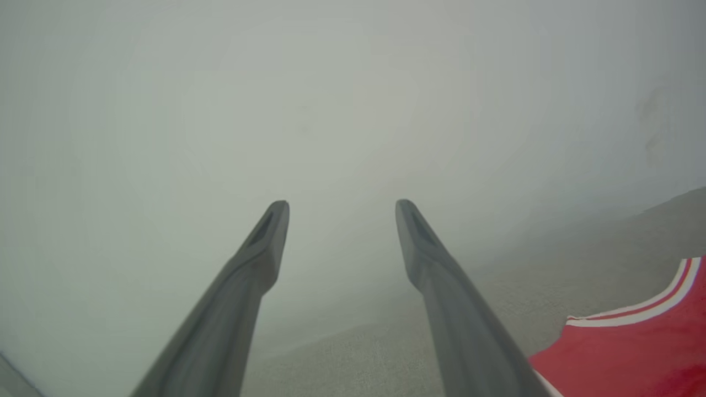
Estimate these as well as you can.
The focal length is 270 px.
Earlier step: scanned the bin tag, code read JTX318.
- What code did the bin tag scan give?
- JTX318
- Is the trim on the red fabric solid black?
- No, it's white with a red stripe
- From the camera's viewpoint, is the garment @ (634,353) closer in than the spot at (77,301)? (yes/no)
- yes
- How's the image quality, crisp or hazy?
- Hazy, low contrast
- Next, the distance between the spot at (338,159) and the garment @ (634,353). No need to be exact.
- approx. 41 cm
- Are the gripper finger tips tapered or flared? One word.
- Tapered
